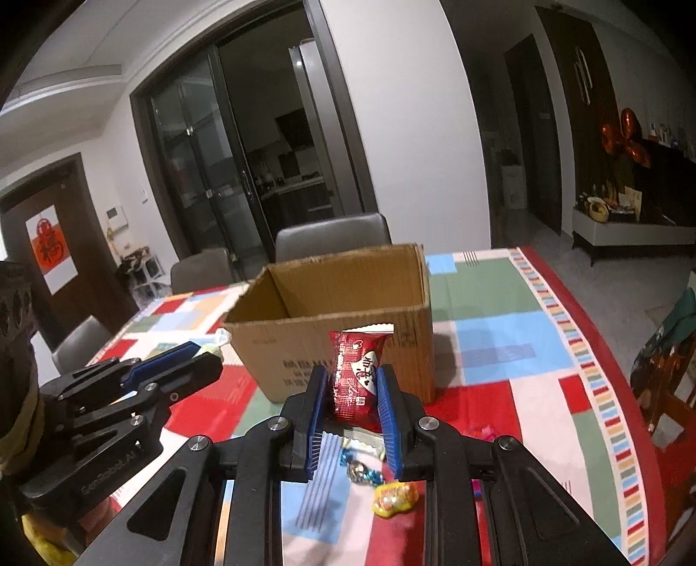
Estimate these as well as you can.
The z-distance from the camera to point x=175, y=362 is 14.0 centimetres.
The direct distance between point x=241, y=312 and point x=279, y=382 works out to 10.2 centimetres.
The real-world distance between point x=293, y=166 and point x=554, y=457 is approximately 408.2 centimetres.
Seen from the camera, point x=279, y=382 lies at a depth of 32.1 centimetres.
